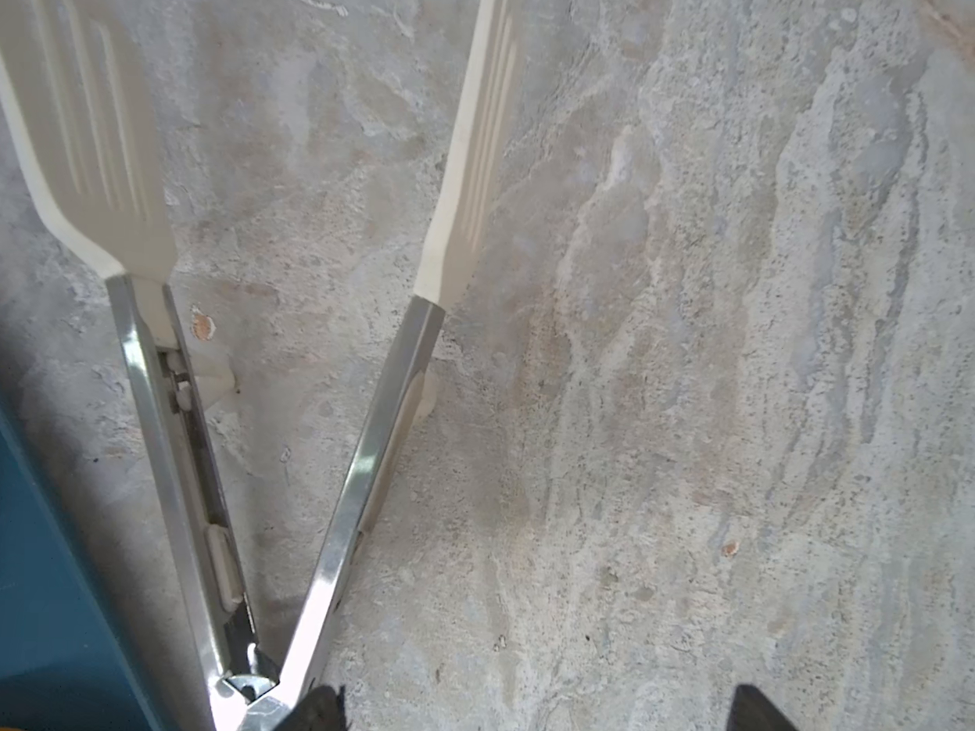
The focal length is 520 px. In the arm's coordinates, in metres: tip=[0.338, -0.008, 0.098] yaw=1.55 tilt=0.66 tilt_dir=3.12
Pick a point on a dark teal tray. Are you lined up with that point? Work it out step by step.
Dark teal tray: at (46, 671)
Spot straight below the gripper: (515, 628)
Gap right in the image ≈ -0.151 m
Gap up in the image ≈ -0.011 m
Image right, in the arm's axes = (cos(yaw), sin(yaw)) = (cos(1.55), sin(1.55)) = (0.021, 1.000)
Image up, in the arm's axes = (-sin(yaw), cos(yaw)) = (-1.000, 0.021)
Move = gap right × image right + gap up × image up = -0.151 × (0.021, 1.000) + (-0.011) × (-1.000, 0.021) = (0.008, -0.151) m
New position = tip + move = (0.338, -0.008) + (0.008, -0.151) = (0.346, -0.159) m
Length of the move = √(0.008² + (-0.151)²) = 0.151 m
Lined up (within 0.02 m)? 0.151 ≥ 0.02, so no
